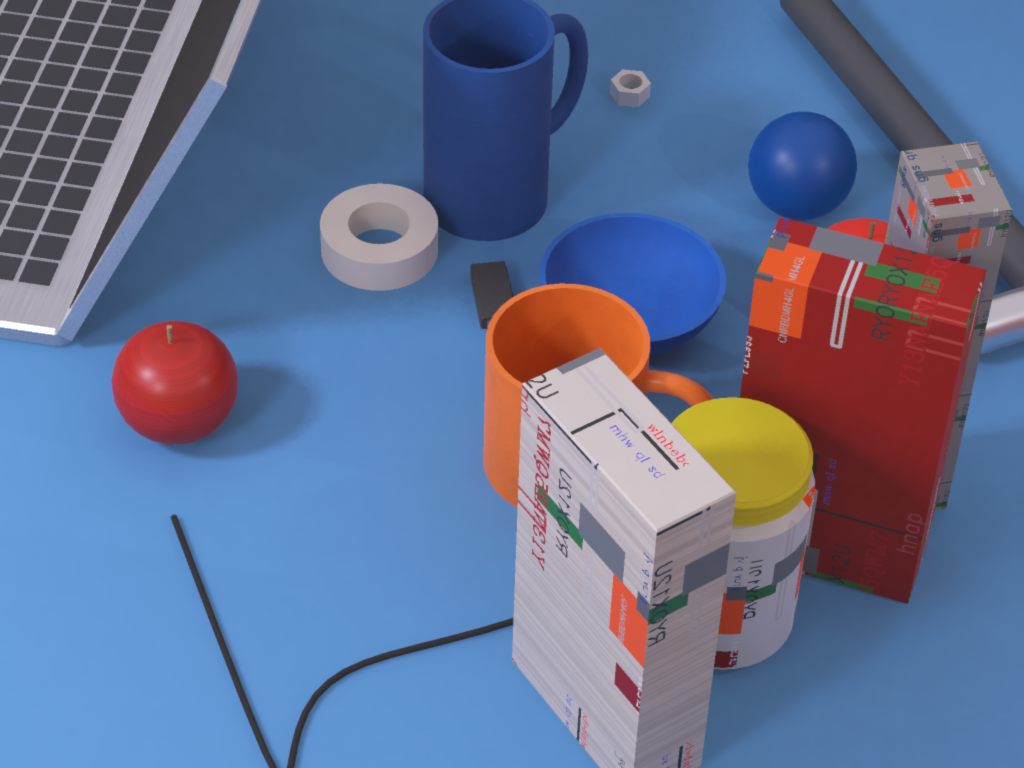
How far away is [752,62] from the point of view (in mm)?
1439

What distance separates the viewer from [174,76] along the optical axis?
134.5cm

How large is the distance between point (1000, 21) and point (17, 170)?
56.5 centimetres

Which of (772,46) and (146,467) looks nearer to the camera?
(146,467)

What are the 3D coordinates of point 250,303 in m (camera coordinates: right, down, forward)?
(-0.133, -0.041, 1.296)

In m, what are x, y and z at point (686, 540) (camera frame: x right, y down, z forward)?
(0.067, 0.060, 0.976)

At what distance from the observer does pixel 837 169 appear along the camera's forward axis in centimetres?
131.2

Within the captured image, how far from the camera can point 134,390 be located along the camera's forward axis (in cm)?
119.3

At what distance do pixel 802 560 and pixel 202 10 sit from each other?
1.607 ft

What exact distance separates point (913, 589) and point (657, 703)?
0.606 feet

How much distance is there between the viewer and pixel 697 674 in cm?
104.9

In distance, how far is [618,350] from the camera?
1.206 m

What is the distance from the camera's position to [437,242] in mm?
1317

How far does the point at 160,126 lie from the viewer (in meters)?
1.266

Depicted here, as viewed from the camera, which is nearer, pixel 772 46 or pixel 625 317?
pixel 625 317

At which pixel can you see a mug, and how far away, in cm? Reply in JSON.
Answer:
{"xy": [493, 112], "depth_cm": 126.9}

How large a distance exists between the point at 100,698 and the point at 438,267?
0.313m

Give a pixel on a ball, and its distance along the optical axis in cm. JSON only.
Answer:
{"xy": [802, 165], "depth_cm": 130.8}

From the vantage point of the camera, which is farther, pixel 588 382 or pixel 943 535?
pixel 943 535
